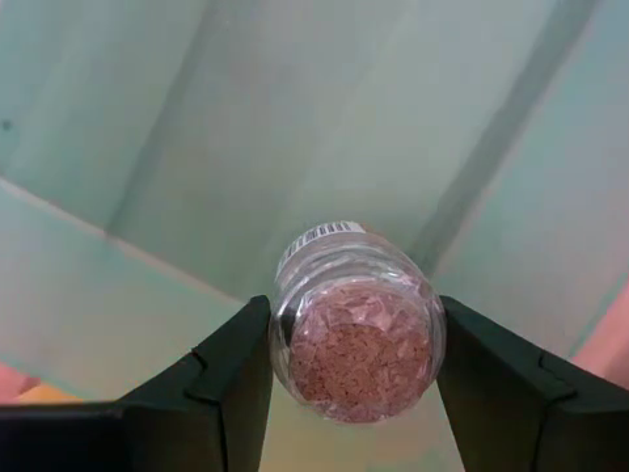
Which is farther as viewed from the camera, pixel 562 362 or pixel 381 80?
pixel 381 80

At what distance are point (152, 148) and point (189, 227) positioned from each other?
0.028 m

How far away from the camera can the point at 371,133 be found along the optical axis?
140 mm

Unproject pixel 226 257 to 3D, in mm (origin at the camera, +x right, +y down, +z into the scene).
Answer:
(-30, 7, 146)

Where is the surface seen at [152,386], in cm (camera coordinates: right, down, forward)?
(-2.4, 2.2, 6.3)

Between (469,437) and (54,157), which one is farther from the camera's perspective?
(54,157)

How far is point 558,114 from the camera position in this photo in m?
0.141

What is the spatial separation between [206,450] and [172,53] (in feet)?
0.400

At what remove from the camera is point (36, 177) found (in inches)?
5.52

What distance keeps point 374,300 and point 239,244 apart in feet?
0.245

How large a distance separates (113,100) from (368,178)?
8.7 cm

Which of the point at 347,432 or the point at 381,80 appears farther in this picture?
the point at 347,432

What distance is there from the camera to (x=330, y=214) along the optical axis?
14.5 centimetres

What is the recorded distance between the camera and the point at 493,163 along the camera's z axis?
143 millimetres

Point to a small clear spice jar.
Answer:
(355, 327)

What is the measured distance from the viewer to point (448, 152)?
142mm

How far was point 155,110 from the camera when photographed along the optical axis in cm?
13.8

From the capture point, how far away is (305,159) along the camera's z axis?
142mm
